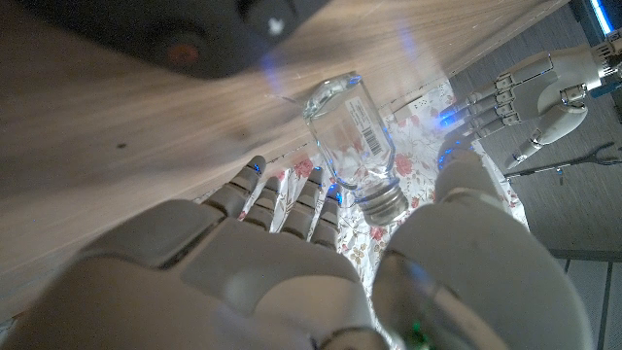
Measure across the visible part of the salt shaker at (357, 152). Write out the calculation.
Real span: about 4.6 cm
Edge pixels: (328, 167), (389, 137)
Span in pixels = sqrt((389 - 328)^2 + (167 - 137)^2) = 68 px
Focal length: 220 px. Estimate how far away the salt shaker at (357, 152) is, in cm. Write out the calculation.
Distance from the camera = focal length * real span / span in pixels = 220 * 4.6 / 68 = 14.9 cm
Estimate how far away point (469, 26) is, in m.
0.219
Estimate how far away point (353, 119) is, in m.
0.143
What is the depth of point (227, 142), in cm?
14.8
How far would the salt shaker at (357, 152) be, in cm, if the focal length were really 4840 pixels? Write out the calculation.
Distance from the camera = focal length * real span / span in pixels = 4840 * 4.6 / 68 = 327.4 cm
